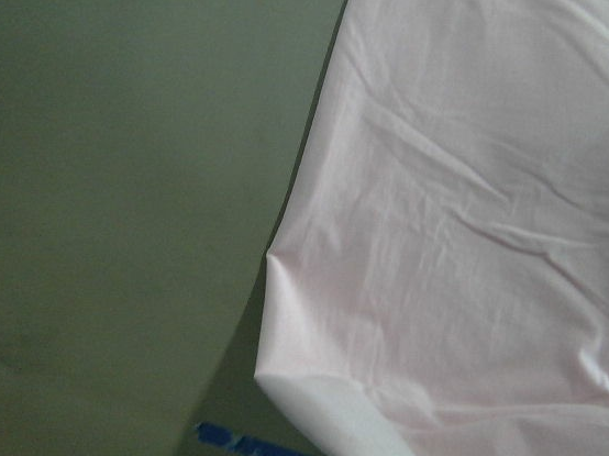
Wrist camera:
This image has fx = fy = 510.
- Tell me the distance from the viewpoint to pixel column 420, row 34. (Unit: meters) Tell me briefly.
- I'd say 0.299 meters.
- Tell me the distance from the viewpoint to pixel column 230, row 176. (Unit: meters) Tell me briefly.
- I'd say 0.290 meters.
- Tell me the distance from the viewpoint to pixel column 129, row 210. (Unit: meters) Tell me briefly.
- I'd say 0.285 meters.
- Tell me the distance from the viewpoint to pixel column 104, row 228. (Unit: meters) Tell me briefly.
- I'd say 0.284 meters.
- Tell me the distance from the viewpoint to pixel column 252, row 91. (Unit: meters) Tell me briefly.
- I'd say 0.293 meters.
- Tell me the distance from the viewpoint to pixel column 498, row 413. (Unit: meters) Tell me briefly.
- I'd say 0.284 meters.
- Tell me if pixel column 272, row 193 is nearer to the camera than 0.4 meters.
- yes
